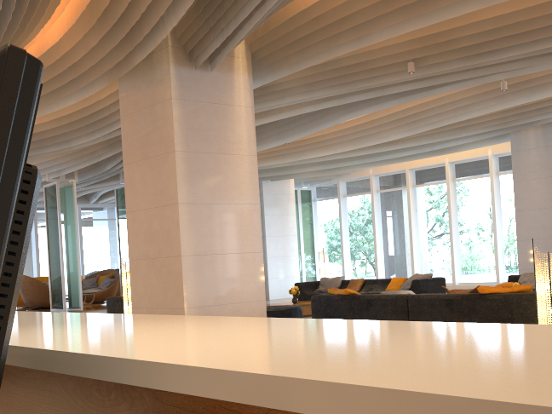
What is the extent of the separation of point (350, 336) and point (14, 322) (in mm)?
674

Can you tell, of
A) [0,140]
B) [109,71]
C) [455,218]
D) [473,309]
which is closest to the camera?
[0,140]

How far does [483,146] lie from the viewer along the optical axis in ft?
58.1

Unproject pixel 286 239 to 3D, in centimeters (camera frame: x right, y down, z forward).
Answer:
(32, 99, 2276)

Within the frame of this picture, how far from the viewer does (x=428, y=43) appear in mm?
9708

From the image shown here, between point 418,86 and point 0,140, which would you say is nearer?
point 0,140

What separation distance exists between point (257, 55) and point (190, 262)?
2.88 metres

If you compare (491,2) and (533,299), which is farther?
(533,299)

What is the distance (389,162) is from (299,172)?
2.50 metres

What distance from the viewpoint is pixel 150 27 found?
795cm

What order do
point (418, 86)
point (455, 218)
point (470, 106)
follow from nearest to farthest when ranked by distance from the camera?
point (418, 86) → point (470, 106) → point (455, 218)

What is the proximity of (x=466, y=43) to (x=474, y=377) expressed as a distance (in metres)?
9.67

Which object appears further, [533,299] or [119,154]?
[119,154]

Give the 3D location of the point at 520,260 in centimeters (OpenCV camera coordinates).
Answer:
(517, 112, 1578)

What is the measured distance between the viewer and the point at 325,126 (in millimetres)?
13979

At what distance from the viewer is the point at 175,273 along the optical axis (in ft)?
29.8

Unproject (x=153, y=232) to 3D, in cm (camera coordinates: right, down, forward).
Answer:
(-152, 32, 944)

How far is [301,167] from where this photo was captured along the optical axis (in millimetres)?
20491

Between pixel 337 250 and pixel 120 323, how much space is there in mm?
22888

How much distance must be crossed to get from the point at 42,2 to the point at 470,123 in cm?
972

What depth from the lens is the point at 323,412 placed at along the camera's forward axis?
410mm

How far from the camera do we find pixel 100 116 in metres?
12.8

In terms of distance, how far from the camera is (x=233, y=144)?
31.6 feet
